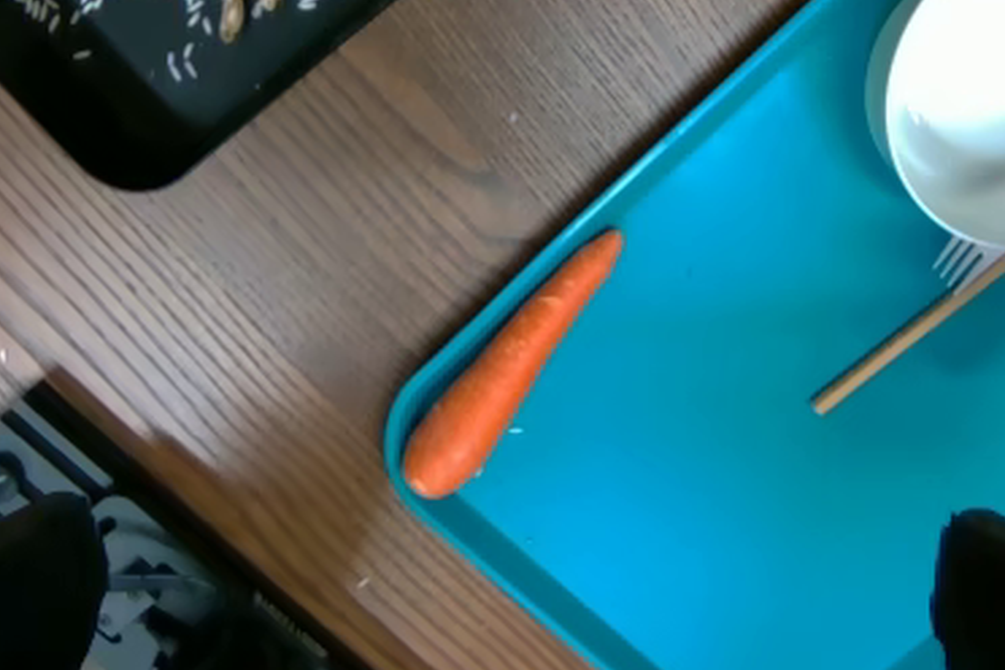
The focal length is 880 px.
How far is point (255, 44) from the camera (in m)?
0.34
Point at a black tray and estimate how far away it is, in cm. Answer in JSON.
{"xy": [131, 120], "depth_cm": 34.2}
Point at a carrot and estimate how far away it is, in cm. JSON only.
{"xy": [449, 447], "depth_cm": 36.0}
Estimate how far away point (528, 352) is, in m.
0.36
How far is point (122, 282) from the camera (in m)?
0.36
